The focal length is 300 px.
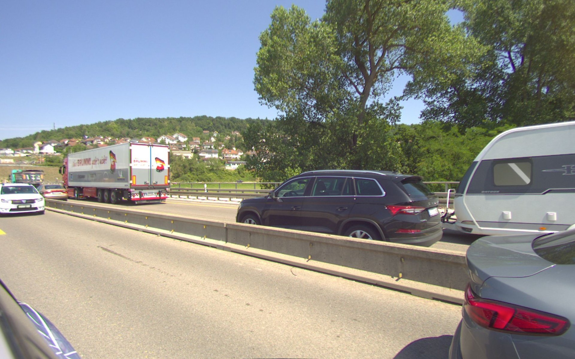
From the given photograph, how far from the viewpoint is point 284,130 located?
34989mm

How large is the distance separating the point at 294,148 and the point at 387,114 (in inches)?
416

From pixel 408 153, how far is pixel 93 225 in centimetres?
3052

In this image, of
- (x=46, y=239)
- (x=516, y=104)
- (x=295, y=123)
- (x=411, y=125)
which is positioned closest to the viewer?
(x=46, y=239)

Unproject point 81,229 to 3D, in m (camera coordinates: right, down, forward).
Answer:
(-6.45, 1.60, 9.58)

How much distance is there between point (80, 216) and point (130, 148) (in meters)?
6.25

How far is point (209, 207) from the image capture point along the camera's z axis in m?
17.6

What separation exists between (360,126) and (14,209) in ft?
81.2

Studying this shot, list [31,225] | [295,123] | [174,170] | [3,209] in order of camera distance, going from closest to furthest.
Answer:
[31,225] < [3,209] < [174,170] < [295,123]

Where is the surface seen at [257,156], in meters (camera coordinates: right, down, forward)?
(-2.65, -2.23, 31.39)

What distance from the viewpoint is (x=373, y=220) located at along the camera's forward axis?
4917 mm

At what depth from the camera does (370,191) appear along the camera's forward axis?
5.02m

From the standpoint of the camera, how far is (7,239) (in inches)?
319

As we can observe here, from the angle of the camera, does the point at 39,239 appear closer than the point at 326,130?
Yes

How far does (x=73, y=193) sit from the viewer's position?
2597cm

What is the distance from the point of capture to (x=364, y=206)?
495cm

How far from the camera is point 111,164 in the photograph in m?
20.2

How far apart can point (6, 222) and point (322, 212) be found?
13.4m

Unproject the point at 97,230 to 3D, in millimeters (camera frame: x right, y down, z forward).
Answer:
(-5862, 1599, 9448)

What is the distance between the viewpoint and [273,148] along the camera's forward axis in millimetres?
31529

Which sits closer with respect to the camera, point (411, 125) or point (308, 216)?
point (308, 216)

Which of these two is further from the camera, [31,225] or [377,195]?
[31,225]

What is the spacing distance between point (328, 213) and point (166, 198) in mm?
16670
